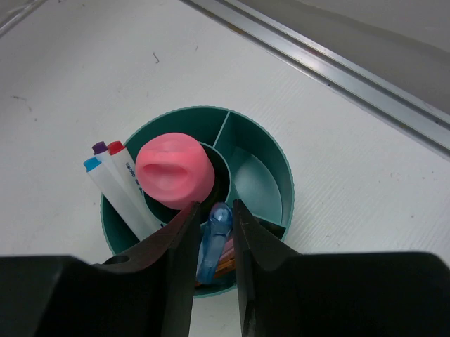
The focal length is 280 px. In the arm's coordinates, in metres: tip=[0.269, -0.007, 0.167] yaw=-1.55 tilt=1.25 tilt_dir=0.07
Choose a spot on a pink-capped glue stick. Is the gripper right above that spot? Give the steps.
Pink-capped glue stick: pixel (174, 166)
Spot straight below the gripper: (221, 212)
Gap right in the image ~ -0.022 m
Gap up in the image ~ 0.020 m
Image right, in the arm's axes = (cos(yaw), sin(yaw)) = (cos(-1.55), sin(-1.55)) = (0.021, -1.000)
Image up, in the arm's axes = (-sin(yaw), cos(yaw)) = (1.000, 0.021)
Move = gap right * image right + gap up * image up = -0.022 * (0.021, -1.000) + 0.020 * (1.000, 0.021) = (0.020, 0.022) m
Target = tip + move = (0.269, -0.007) + (0.020, 0.022) = (0.289, 0.015) m
Length of the move = sqrt(0.020**2 + 0.022**2) = 0.030 m
Lined up (within 0.02 m)? 0.030 >= 0.02, so no
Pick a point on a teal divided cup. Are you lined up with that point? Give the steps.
Teal divided cup: pixel (252, 170)
Spot straight below the gripper: (221, 212)
Gap right in the image ~ 0.014 m
Gap up in the image ~ 0.068 m
Image right, in the arm's axes = (cos(yaw), sin(yaw)) = (cos(-1.55), sin(-1.55)) = (0.021, -1.000)
Image up, in the arm's axes = (-sin(yaw), cos(yaw)) = (1.000, 0.021)
Move = gap right * image right + gap up * image up = 0.014 * (0.021, -1.000) + 0.068 * (1.000, 0.021) = (0.068, -0.013) m
Target = tip + move = (0.269, -0.007) + (0.068, -0.013) = (0.337, -0.020) m
Length of the move = sqrt(0.068**2 + (-0.013)**2) = 0.069 m
Lined up (within 0.02 m)? 0.069 >= 0.02, so no
